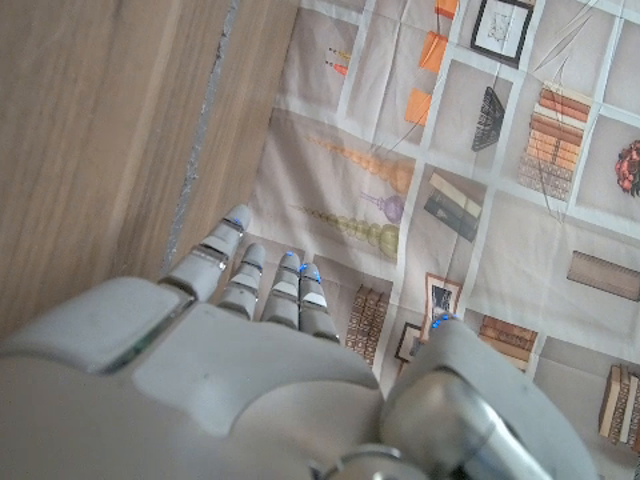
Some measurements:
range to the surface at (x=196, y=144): 261 mm
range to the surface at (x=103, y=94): 144 mm
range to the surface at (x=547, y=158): 556 mm
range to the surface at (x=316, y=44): 540 mm
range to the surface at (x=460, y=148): 547 mm
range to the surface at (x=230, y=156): 361 mm
